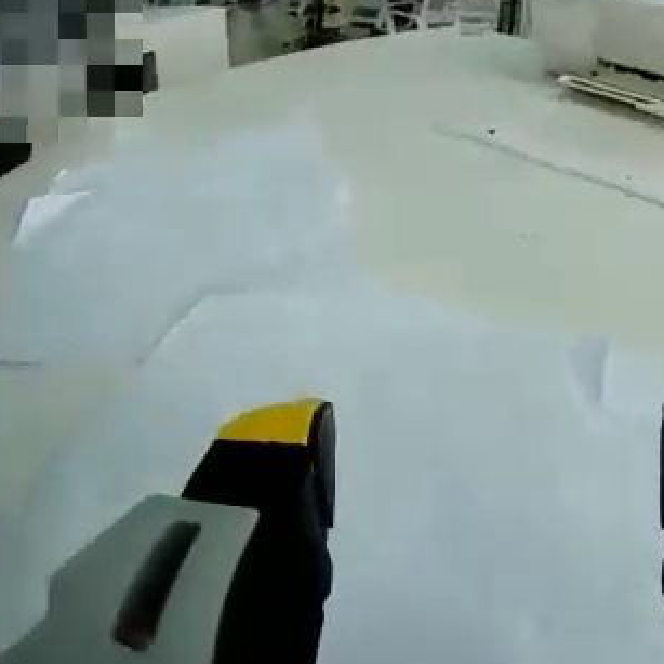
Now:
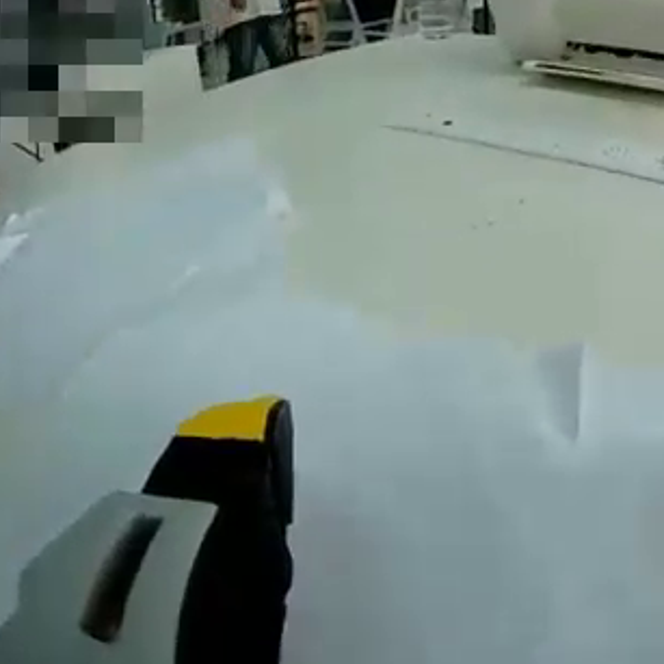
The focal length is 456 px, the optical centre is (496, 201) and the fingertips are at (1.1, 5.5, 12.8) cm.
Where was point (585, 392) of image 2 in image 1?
[607, 386]
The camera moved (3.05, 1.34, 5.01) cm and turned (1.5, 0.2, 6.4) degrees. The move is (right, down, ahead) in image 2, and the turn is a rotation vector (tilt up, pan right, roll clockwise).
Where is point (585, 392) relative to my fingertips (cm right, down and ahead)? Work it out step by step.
Same point in image 1: (607, 386)
Lens distortion: too large to triangulate
Depth by eye ≈ 14.5 cm
Right of the camera ≈ 3.0 cm
Down from the camera ≈ 6.6 cm
From the fingertips = (right, down, depth) - fingertips = (3.0, 6.6, 14.5) - (1.1, 5.5, 12.8) = (1.9, 1.1, 1.7) cm
Between the fingers? no
